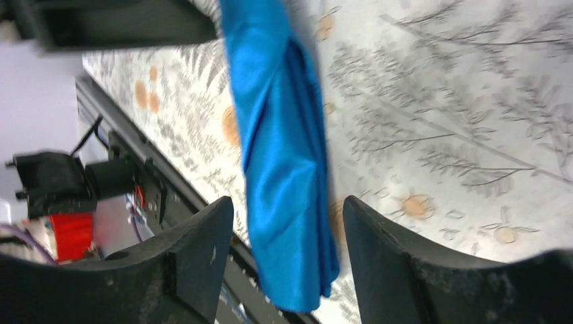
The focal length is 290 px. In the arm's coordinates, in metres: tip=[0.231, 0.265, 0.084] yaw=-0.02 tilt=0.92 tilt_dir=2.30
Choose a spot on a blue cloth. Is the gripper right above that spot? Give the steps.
Blue cloth: at (275, 88)
Spot straight below the gripper: (363, 170)
Error right in the image ≈ -0.050 m
Error up in the image ≈ 0.057 m
Image right, in the arm's axes = (cos(yaw), sin(yaw)) = (cos(-0.02), sin(-0.02)) = (1.000, -0.020)
Image up, in the arm's axes = (-sin(yaw), cos(yaw)) = (0.020, 1.000)
Move = error right × image right + error up × image up = -0.050 × (1.000, -0.020) + 0.057 × (0.020, 1.000) = (-0.049, 0.058) m
Goal = tip + move = (0.231, 0.265) + (-0.049, 0.058) = (0.182, 0.323) m
Length of the move = √((-0.049)² + 0.058²) = 0.076 m
Lined up (within 0.02 m)? 0.076 ≥ 0.02, so no
